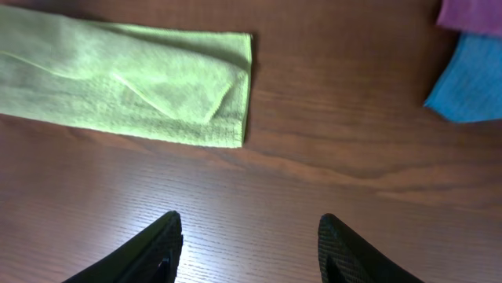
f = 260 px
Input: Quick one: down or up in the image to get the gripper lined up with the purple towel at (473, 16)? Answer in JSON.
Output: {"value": "up"}
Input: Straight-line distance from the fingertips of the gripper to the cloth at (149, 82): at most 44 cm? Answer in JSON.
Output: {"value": true}
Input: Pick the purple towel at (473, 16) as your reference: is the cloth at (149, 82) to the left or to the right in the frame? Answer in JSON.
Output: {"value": "left"}
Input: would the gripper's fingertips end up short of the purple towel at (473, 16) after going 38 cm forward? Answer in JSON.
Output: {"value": false}
